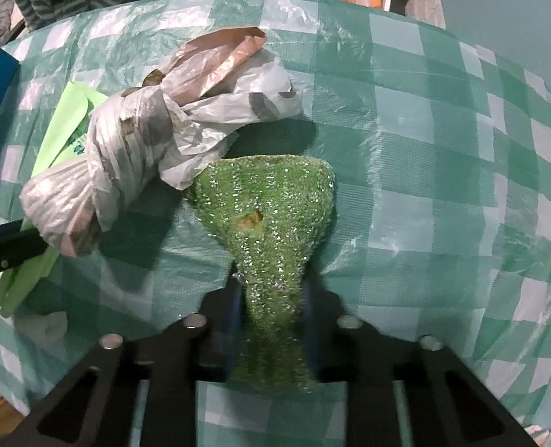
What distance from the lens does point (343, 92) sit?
131mm

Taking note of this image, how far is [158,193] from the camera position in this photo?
0.132 meters

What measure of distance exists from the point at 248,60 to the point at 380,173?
0.084 metres

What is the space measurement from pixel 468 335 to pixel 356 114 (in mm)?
142

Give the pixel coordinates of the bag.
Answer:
(136, 163)

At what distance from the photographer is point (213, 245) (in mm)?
131

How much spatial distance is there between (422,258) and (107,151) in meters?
0.155

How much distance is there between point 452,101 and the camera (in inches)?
5.06

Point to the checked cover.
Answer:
(438, 145)

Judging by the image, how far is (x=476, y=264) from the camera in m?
0.124

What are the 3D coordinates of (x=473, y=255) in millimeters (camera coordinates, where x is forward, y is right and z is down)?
(124, 111, 20)

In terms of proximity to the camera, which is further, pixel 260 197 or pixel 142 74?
pixel 142 74

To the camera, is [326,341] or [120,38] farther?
[120,38]

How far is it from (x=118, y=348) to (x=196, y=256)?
0.070 meters

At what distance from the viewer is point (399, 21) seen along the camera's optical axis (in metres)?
0.132

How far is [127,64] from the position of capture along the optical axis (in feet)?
0.447

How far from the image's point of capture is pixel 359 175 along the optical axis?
12.9cm

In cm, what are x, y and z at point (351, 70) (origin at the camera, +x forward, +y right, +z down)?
(13.2, 4.3, -8.5)

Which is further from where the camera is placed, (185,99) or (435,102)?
(435,102)

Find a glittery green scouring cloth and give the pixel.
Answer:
(274,217)
